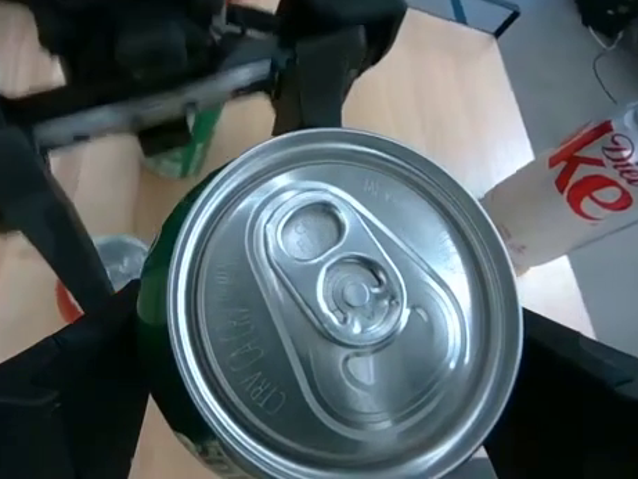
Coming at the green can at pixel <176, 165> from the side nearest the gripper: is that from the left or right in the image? right
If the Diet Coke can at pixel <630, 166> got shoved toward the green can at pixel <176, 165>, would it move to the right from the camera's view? no
